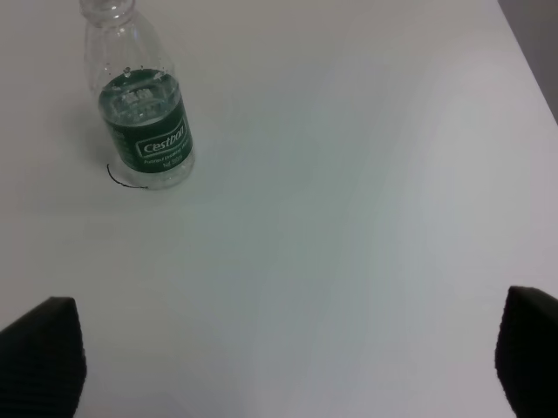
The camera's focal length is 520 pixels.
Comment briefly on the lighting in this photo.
Dim, soft and fairly even
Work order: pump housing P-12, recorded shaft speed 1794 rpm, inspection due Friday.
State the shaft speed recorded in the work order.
The recorded shaft speed is 1794 rpm.
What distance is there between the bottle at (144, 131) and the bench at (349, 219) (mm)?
171 millimeters
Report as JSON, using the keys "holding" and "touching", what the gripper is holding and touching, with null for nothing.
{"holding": null, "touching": null}
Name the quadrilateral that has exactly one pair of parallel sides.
A trapezoid (trapezium in British English)
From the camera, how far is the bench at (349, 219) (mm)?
421 millimeters
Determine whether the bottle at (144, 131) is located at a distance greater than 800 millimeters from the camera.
No
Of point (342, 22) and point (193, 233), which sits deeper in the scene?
Point (342, 22)
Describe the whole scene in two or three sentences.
A clear plastic bottle with a green label stands on a pale, smooth surface toward the upper left. The rest of the surface is mostly bare. Two dark gripper fingers show at the lower left and lower right edges.
